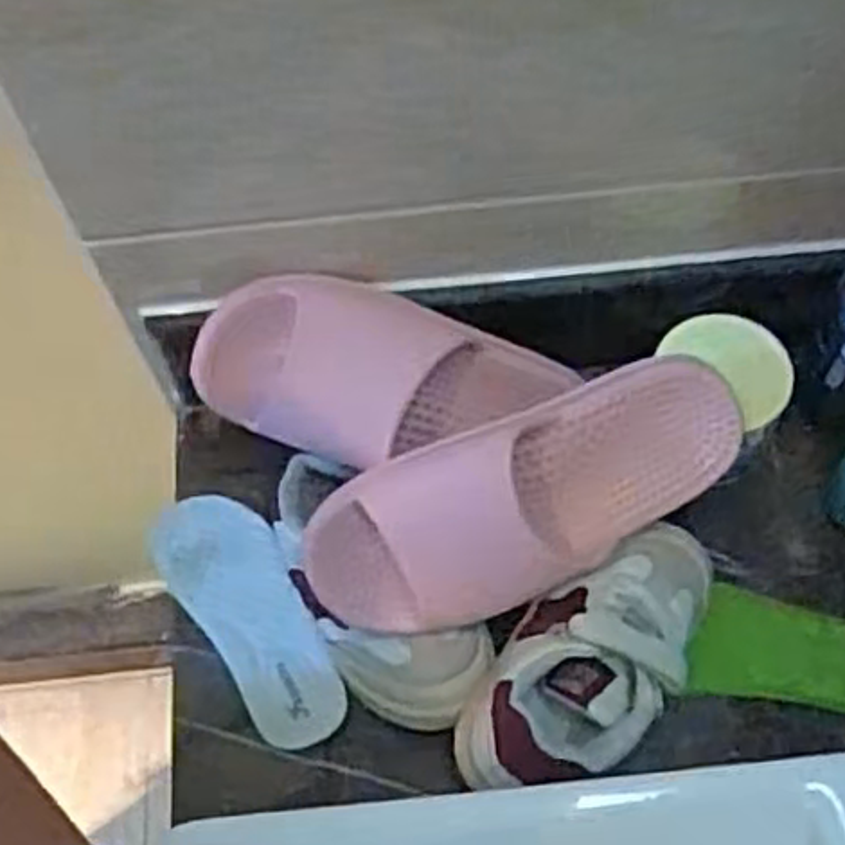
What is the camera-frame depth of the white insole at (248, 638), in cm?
71.5
